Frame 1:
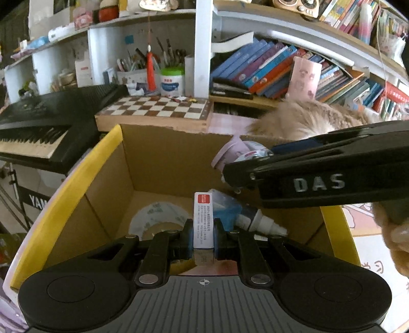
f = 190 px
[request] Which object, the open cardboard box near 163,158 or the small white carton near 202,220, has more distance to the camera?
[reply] open cardboard box
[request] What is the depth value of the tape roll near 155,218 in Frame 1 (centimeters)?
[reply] 22.3
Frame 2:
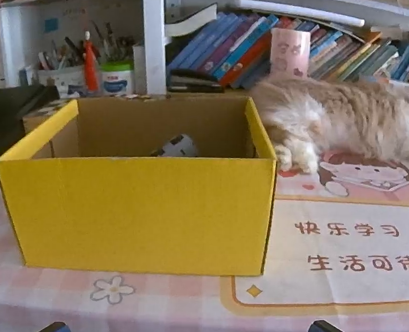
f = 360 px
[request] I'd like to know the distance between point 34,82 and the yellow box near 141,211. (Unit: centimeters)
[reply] 83.3
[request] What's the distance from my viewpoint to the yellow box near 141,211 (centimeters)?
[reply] 29.2
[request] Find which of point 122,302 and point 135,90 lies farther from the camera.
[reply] point 135,90
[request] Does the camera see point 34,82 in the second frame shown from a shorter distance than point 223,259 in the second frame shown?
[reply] No.
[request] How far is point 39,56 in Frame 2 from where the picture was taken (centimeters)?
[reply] 89.6
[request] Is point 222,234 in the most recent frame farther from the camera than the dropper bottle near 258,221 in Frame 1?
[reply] Yes.
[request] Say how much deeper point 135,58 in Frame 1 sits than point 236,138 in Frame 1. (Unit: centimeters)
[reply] 44.6
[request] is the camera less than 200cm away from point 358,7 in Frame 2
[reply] Yes.
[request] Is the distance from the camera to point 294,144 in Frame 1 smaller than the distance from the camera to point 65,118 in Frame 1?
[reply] Yes.
